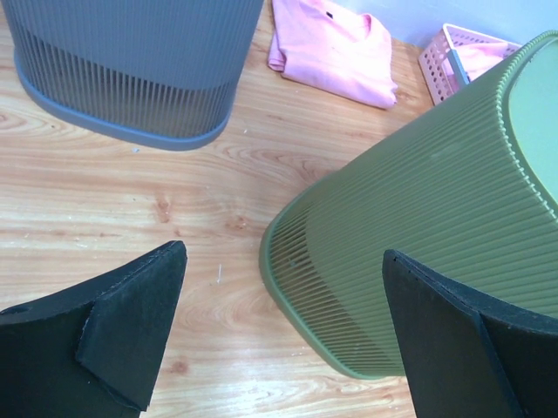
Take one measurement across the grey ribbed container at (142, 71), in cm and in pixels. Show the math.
Real size ≈ 23.2 cm
Edge pixels: (19, 74), (239, 74)
Size in the image = 239 - 19 = 220 px
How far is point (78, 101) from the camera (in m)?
0.352
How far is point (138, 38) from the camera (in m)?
0.282
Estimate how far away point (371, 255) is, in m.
0.266
